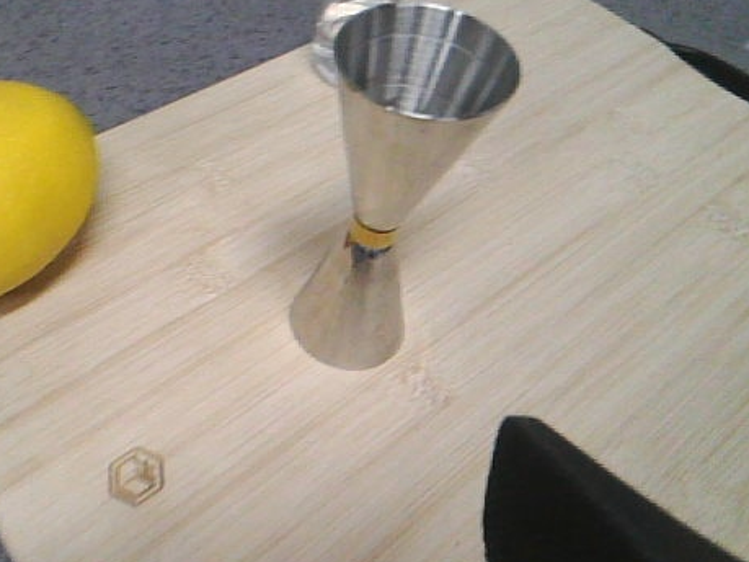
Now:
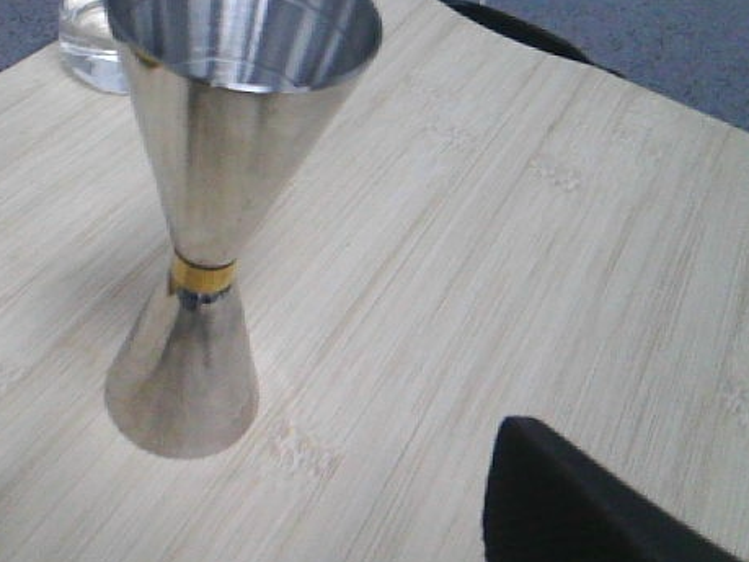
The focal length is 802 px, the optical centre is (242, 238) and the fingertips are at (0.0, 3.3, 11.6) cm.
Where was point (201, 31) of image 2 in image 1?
[398, 66]
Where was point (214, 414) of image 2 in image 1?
[363, 341]
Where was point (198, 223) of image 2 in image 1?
[371, 198]
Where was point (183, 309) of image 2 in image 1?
[353, 259]
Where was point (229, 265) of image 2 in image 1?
[390, 231]
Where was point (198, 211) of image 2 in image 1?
[372, 190]
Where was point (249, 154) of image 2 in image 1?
[410, 159]
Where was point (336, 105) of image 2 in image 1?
[476, 133]
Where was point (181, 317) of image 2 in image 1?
[351, 266]
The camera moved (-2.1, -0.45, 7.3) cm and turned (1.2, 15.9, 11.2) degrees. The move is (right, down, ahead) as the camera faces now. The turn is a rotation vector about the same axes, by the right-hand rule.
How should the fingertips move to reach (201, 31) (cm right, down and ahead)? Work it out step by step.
In image 1: (398, 66)
Lens distortion: small
With the camera's turn undone = (398, 66) rotated by (-1.2, -15.9, -11.2) degrees = (140, 80)
Parallax in x = 140 - 201 = -61 px
Pixels from centre = 140 - 242 = -102 px
Depth = (focal length * move right - pixels from centre * move ahead) / parallax = (802 * (-2.1) - (-102) * 7.3) / (-61) = (-1684.2 - (-744.6)) / (-61) = -939.6 / (-61) = 15.4 cm
Right of the camera = (x - centre x) * depth / focal length = (201 - 242) * 15.4 / 802 = -0.8 cm
Down from the camera = (y - centre y) * depth / focal length = (31 - 238) * 15.4 / 802 = -4.0 cm
Offset = (right, down, depth) - fingertips = (-0.8, -4.0, 15.4) - (0.0, 3.3, 11.6) = (-0.8, -7.3, 3.8) cm
Between the fingers? no
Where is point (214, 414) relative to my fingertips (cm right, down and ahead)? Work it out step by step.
In image 1: (363, 341)
Lens distortion: small
With the camera's turn undone = (363, 341) rotated by (-1.2, -15.9, -11.2) degrees = (160, 354)
Parallax in y = 354 - 414 = -60 px
Pixels from centre = 354 - 238 = 116 px
Depth = (focal length * move down - pixels from centre * move ahead) / parallax = (802 * (-0.45) - 116 * 7.3) / (-60) = (-360.9 - 846.8) / (-60) = -1207.7 / (-60) = 20.1 cm
Right of the camera = (x - centre x) * depth / focal length = (214 - 242) * 20.1 / 802 = -0.7 cm
Down from the camera = (y - centre y) * depth / focal length = (414 - 238) * 20.1 / 802 = 4.4 cm
Offset = (right, down, depth) - fingertips = (-0.7, 4.4, 20.1) - (0.0, 3.3, 11.6) = (-0.7, 1.1, 8.5) cm
Between the fingers? no
